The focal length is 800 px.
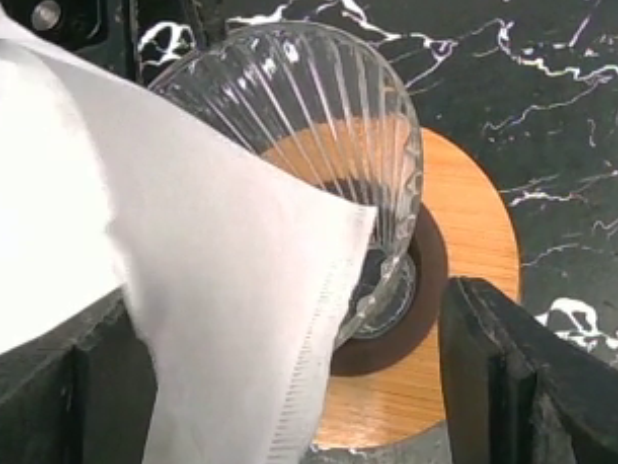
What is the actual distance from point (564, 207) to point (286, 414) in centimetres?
25.2

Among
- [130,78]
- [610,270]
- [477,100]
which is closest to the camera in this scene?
[610,270]

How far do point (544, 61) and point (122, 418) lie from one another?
318mm

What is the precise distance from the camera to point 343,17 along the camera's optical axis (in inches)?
16.68

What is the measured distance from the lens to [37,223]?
0.541 feet

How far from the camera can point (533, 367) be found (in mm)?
95

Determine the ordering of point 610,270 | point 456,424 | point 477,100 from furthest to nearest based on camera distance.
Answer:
point 477,100 > point 610,270 > point 456,424

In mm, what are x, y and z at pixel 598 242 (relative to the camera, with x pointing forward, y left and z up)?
(355, -131, -4)

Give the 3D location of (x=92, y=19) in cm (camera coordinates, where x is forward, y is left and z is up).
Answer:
(47.5, 12.9, 12.7)

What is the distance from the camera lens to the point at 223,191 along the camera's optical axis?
16.0 centimetres

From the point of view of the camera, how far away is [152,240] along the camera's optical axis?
0.477 ft

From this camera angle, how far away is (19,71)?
0.158 m

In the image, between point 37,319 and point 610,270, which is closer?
point 37,319

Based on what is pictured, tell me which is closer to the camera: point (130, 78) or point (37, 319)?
point (37, 319)

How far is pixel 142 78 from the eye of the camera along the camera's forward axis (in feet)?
1.496

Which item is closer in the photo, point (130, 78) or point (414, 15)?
point (414, 15)

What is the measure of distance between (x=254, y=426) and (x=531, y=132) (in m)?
0.273

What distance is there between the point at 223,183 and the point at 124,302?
41mm

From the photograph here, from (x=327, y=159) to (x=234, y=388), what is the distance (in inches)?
4.17

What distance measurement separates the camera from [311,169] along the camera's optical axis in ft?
0.786

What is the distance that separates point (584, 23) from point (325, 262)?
26.6 cm

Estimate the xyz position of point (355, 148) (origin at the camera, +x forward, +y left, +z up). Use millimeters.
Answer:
(228, -14, 24)

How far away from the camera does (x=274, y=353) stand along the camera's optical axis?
0.500 feet
